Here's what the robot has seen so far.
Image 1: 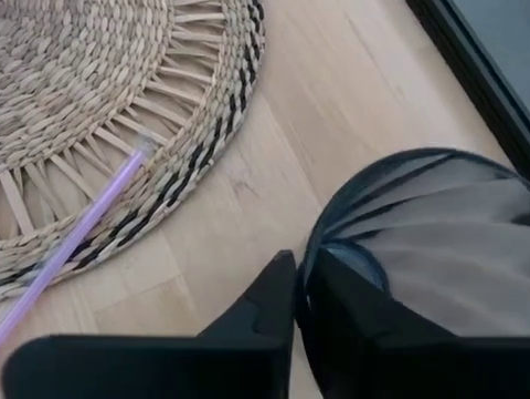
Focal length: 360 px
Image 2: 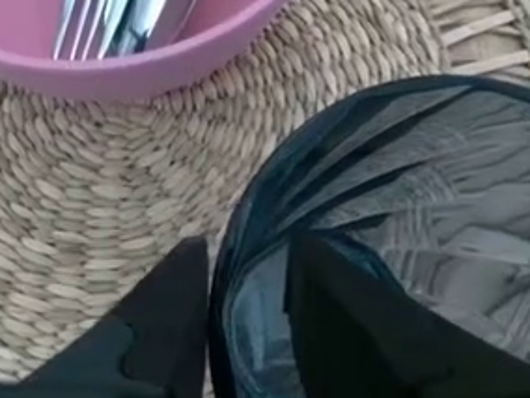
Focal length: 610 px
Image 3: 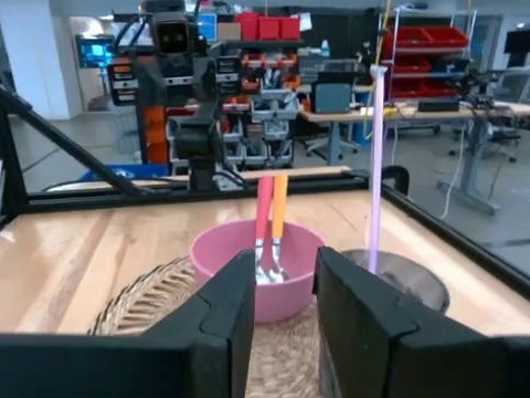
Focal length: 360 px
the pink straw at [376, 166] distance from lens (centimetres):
30.6
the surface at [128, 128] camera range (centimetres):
268.0
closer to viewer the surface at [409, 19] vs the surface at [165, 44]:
surface at [165, 44]
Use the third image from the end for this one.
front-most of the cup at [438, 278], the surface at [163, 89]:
cup at [438, 278]
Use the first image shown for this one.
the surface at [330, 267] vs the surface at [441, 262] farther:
surface at [441, 262]
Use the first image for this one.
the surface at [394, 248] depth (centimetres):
12.9
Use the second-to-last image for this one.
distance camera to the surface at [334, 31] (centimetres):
24.5
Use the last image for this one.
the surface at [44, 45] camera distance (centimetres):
457.3
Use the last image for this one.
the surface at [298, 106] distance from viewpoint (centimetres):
229.9
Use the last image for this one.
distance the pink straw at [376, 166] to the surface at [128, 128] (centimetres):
268.1
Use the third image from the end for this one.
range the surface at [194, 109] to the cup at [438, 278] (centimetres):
16.5
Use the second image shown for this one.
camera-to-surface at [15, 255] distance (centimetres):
21.2
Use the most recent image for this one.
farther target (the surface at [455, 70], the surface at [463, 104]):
surface at [455, 70]
